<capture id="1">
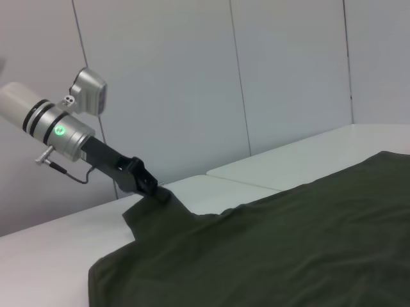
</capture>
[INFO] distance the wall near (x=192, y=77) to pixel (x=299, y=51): 360 mm
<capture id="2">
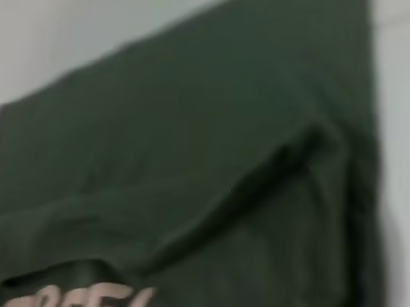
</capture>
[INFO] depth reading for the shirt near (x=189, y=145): 432 mm
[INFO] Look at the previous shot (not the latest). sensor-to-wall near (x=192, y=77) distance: 969 mm
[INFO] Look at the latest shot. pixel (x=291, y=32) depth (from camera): 447 mm
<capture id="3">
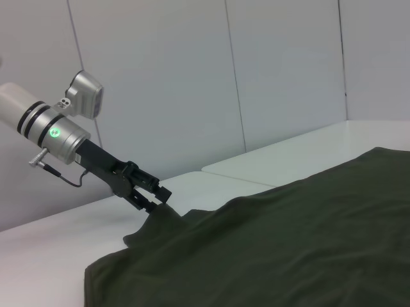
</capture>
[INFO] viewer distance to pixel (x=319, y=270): 415 mm
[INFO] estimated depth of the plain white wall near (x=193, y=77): 977 mm
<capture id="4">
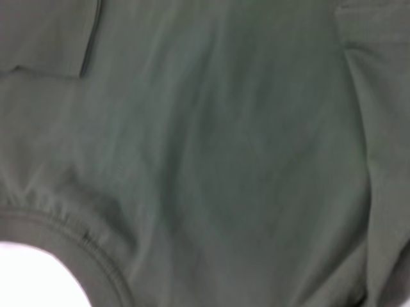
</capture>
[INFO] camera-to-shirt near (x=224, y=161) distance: 243 mm
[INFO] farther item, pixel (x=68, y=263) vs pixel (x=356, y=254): Pixel (x=68, y=263)
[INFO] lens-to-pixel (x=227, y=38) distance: 265 mm
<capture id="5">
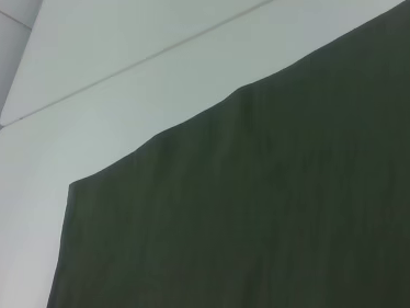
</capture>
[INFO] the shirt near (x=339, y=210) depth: 375 mm
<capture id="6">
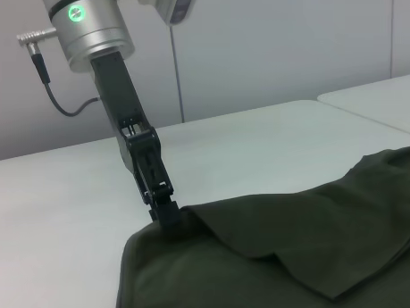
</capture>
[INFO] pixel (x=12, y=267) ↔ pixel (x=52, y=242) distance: 43 mm
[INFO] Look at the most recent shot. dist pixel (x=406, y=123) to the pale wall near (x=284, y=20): 284 mm
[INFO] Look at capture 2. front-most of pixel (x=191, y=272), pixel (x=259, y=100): Pixel (x=191, y=272)
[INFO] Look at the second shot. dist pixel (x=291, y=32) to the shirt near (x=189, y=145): 138 mm
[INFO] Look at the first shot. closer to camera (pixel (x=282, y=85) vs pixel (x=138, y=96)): Pixel (x=138, y=96)
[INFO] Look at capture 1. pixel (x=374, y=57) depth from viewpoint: 1141 mm
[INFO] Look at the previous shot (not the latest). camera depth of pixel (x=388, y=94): 382 mm
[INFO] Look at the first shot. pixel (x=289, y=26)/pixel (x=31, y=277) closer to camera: Pixel (x=31, y=277)
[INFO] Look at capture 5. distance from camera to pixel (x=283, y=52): 485 mm
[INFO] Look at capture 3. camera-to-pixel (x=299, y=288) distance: 389 mm
